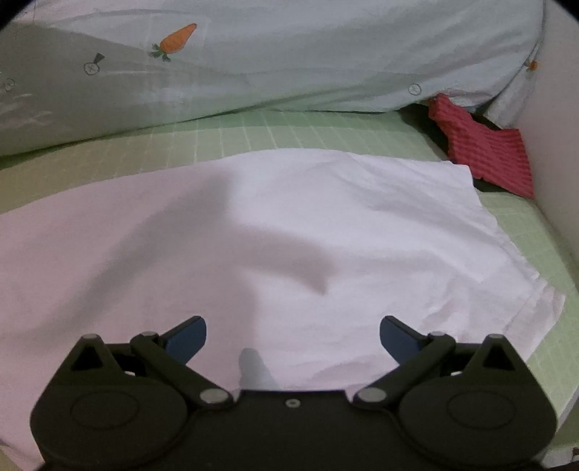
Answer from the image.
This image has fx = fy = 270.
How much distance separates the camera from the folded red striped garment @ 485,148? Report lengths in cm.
38.6 cm
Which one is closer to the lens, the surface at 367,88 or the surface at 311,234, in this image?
The surface at 311,234
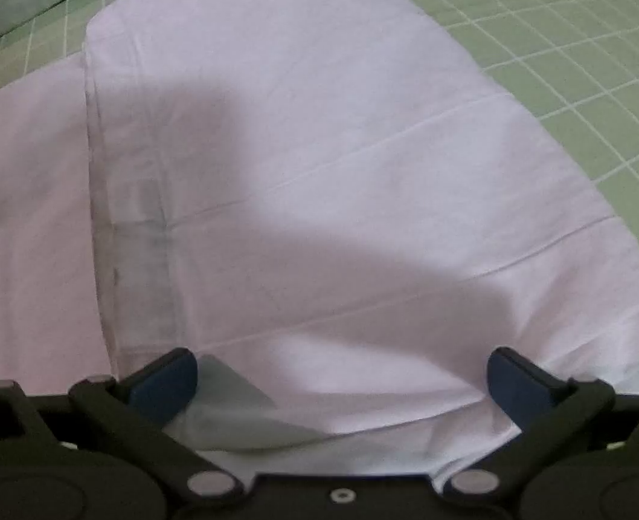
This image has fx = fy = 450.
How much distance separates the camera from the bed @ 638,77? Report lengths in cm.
21.9 cm
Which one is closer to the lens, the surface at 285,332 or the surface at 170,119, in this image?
The surface at 285,332
